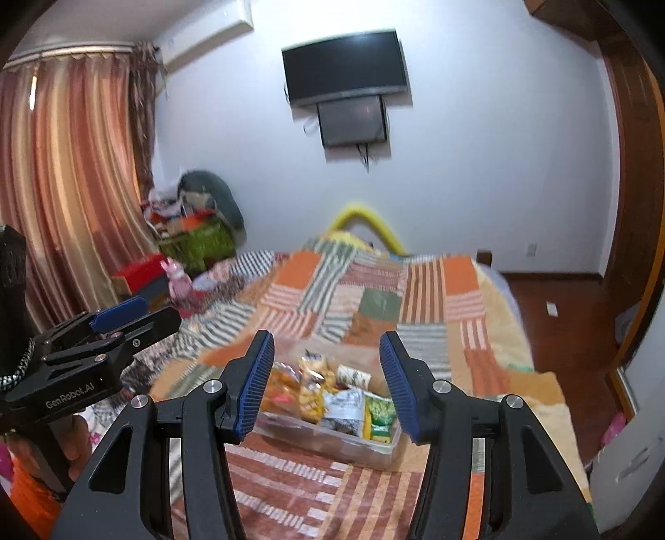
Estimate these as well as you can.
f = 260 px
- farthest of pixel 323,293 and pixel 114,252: pixel 114,252
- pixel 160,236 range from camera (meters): 1.57
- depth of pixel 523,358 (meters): 0.41
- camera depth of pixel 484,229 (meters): 1.43
